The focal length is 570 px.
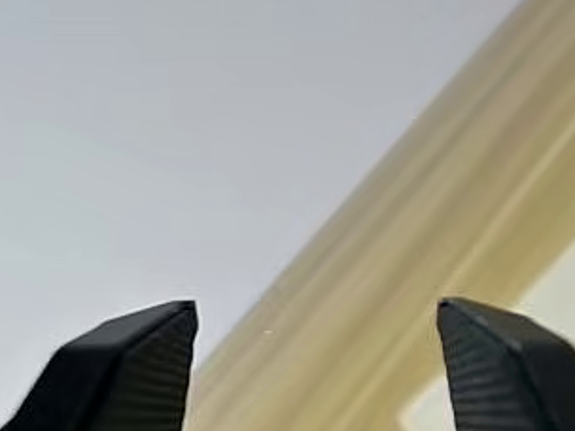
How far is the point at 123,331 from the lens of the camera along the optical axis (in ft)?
0.260

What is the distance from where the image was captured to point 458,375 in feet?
0.300

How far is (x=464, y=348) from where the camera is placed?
0.286ft

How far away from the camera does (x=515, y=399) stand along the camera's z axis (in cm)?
6.7

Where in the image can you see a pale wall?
[25, 0]

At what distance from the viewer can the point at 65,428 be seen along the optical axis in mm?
60
